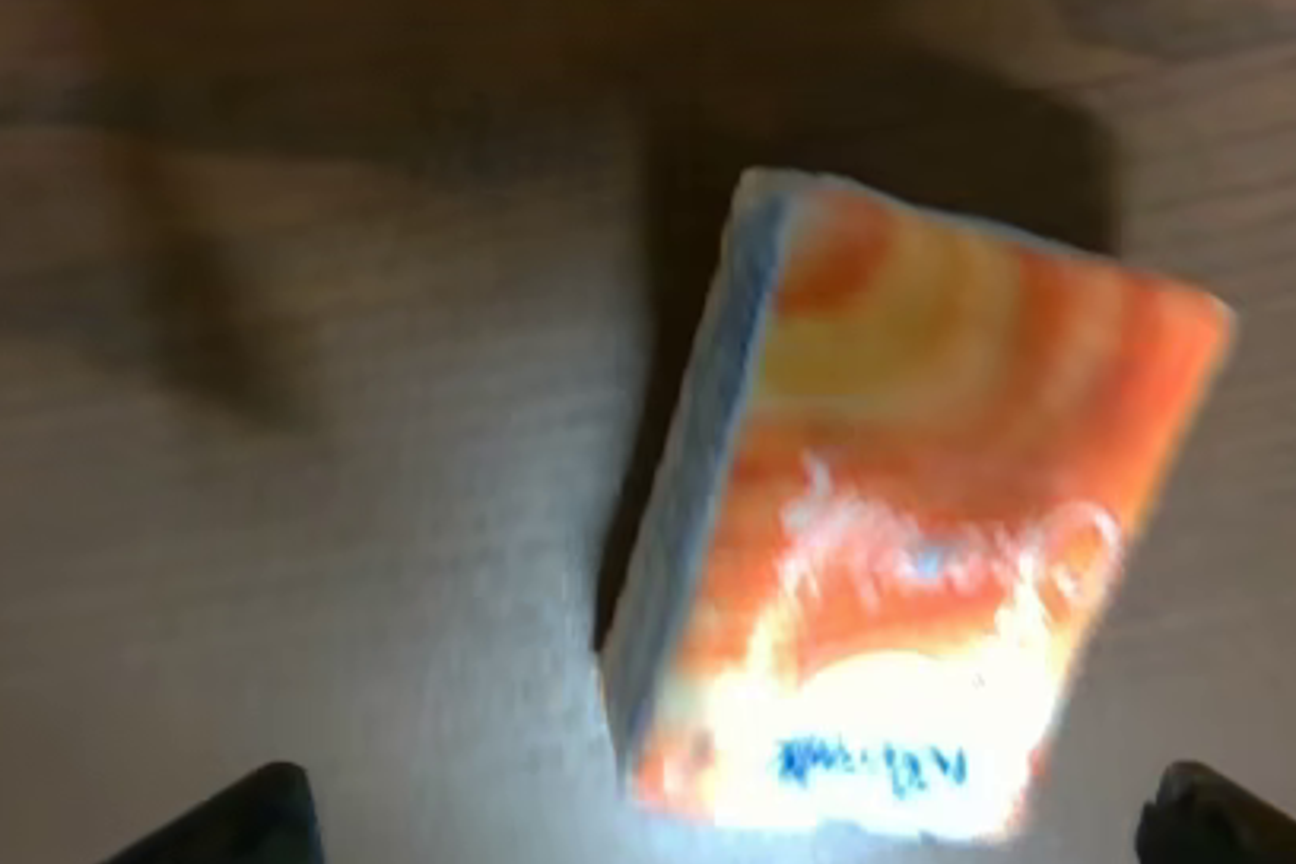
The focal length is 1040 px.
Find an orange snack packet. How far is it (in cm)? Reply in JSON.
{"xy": [951, 376], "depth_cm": 10.0}
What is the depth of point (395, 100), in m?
0.11
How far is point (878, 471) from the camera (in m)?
0.10
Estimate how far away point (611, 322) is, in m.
0.13
